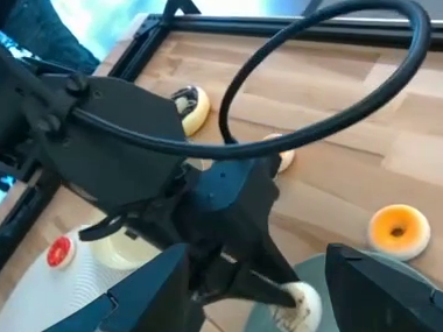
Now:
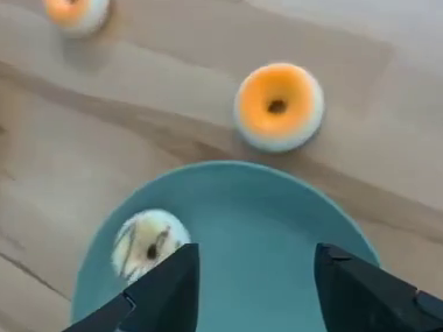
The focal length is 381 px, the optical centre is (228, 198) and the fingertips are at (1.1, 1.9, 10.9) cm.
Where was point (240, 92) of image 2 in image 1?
[372, 220]
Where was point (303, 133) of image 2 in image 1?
[414, 250]
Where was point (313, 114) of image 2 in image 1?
[421, 239]
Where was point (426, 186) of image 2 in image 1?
out of view
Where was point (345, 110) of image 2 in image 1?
out of view
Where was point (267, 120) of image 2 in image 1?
[389, 239]
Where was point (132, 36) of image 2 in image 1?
[303, 178]
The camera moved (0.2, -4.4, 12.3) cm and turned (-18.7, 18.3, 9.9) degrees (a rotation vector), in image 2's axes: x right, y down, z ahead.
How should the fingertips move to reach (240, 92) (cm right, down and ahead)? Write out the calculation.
Same point in image 1: (372, 220)
Lens distortion: small
With the camera's turn undone = (372, 220) rotated by (18.7, -18.3, -9.9) degrees = (238, 81)
Disparity in y = 81 - 92 = -11 px
Pixels from centre = 81 - 198 = -117 px
Depth = (focal length * move down - pixels from centre * move ahead) / disparity = (381 * (-4.4) - (-117) * 12.3) / (-11) = (-1676.4 - (-1439.1)) / (-11) = -237.3 / (-11) = 21.6 cm
Right of the camera = (x - centre x) * depth / focal length = (240 - 228) * 21.6 / 381 = 0.7 cm
Down from the camera = (y - centre y) * depth / focal length = (92 - 198) * 21.6 / 381 = -6.0 cm
Offset = (right, down, depth) - fingertips = (0.7, -6.0, 21.6) - (1.1, 1.9, 10.9) = (-0.4, -7.9, 10.7) cm
Would closing now pinch that exact spot? no
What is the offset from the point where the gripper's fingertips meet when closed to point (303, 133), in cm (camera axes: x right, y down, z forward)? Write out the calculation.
Same point in image 1: (414, 250)
Lens distortion: small
With the camera's turn undone = (414, 250) rotated by (18.7, -18.3, -9.9) degrees = (277, 105)
Disparity in y = 105 - 133 = -28 px
Pixels from centre = 105 - 198 = -93 px
Depth = (focal length * move down - pixels from centre * move ahead) / disparity = (381 * (-4.4) - (-93) * 12.3) / (-28) = (-1676.4 - (-1143.9)) / (-28) = -532.5 / (-28) = 19.0 cm
Right of the camera = (x - centre x) * depth / focal length = (303 - 228) * 19.0 / 381 = 3.7 cm
Down from the camera = (y - centre y) * depth / focal length = (133 - 198) * 19.0 / 381 = -3.2 cm
Offset = (right, down, depth) - fingertips = (3.7, -3.2, 19.0) - (1.1, 1.9, 10.9) = (2.6, -5.1, 8.1) cm
Would closing now pinch that exact spot? no
